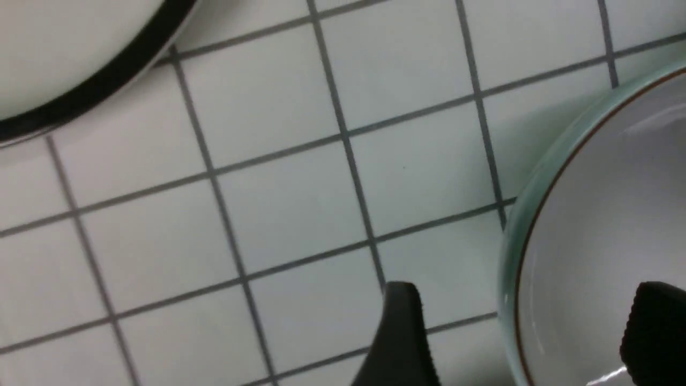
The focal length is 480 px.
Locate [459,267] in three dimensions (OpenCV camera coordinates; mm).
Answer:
(42, 25, 178)

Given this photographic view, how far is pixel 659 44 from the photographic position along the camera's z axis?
0.168 m

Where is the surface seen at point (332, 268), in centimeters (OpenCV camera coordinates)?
(-0.5, 2.5, 17.5)

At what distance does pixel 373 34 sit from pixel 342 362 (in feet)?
0.388

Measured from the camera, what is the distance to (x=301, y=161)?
0.550ft

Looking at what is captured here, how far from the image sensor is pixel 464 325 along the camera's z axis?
18.2cm

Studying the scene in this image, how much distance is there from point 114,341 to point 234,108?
9.4cm

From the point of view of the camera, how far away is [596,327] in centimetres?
18.6

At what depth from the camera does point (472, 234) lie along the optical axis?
176mm

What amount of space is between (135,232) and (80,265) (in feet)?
0.073

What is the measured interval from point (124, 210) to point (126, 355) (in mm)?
53

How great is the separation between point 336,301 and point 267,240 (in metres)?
0.034

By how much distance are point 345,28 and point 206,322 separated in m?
0.114

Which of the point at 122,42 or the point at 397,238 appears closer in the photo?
the point at 122,42

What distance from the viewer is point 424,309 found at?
180mm

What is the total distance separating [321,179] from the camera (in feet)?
0.555

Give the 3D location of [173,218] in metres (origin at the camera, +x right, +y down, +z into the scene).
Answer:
(-0.059, 0.007, 0.168)

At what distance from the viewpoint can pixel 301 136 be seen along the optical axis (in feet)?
0.545

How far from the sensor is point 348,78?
16.4 cm

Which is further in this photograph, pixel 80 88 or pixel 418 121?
pixel 418 121
